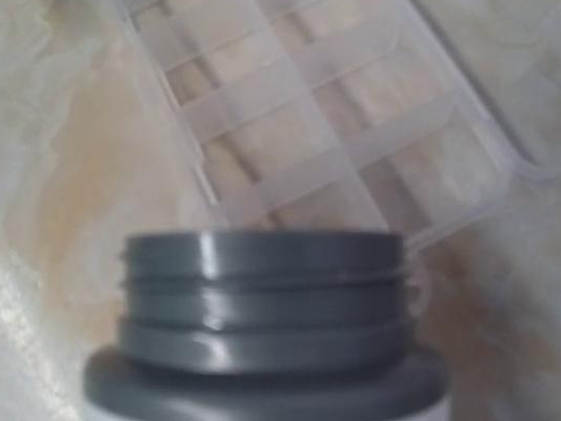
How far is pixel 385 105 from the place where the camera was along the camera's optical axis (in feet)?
0.451

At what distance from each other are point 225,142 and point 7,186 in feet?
0.211

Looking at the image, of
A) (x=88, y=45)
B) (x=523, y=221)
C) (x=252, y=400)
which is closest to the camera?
(x=252, y=400)

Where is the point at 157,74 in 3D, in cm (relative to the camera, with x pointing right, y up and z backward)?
(-3.4, 3.8, -14.7)

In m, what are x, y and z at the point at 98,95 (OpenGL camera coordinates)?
(-0.052, 0.033, -0.147)

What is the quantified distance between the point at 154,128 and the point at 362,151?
5.6cm

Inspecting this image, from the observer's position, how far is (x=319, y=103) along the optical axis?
13.9cm

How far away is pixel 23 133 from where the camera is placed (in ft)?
0.480

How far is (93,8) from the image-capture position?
0.156 meters

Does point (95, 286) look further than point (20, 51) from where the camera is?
No

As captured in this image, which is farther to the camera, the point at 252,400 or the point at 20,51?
the point at 20,51

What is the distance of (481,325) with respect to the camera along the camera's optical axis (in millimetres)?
121

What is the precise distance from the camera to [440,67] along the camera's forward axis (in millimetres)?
139

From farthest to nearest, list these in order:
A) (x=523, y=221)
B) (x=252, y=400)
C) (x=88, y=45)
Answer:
(x=88, y=45), (x=523, y=221), (x=252, y=400)

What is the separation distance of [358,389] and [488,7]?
127mm

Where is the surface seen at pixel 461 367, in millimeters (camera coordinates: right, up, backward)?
(42, -36, -118)

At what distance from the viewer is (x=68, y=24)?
155 mm

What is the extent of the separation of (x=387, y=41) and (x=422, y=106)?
0.021 m

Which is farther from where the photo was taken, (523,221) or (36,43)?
(36,43)

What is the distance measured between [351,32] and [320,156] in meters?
0.038

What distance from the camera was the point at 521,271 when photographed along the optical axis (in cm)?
12.3

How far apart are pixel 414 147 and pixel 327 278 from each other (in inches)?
3.28

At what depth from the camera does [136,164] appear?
140mm
